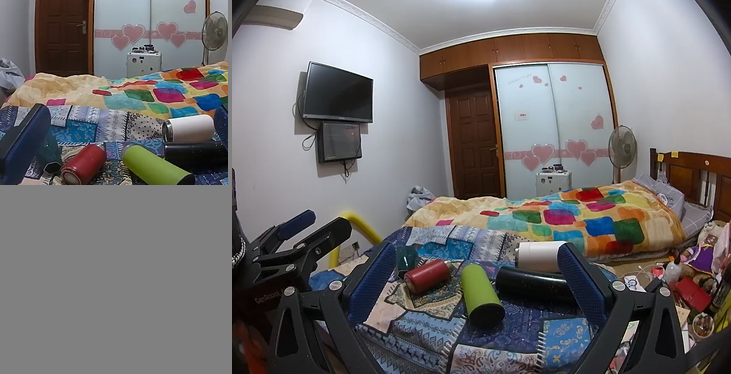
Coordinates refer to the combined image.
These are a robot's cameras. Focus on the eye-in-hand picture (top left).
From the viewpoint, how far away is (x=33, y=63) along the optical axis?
2945 mm

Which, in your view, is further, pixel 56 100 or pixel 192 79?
pixel 192 79

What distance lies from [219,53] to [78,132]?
6.833 feet

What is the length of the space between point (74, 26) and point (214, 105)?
7.974 feet

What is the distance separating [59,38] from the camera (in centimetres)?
285.4

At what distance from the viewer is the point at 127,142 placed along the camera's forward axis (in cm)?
58.1

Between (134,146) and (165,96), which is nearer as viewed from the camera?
(134,146)

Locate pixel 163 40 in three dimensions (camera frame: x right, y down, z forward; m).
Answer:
(0.613, -0.642, 2.332)

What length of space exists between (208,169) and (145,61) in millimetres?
1695

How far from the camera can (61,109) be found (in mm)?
800

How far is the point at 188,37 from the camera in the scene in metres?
2.330

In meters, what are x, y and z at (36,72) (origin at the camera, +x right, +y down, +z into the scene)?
(-1.253, -0.274, 2.994)

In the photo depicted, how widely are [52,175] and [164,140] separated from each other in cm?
32.3

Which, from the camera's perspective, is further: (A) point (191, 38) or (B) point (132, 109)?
(A) point (191, 38)

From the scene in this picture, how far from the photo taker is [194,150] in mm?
411

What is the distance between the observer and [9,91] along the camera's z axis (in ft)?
5.846

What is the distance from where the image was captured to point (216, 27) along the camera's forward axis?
1.796 m
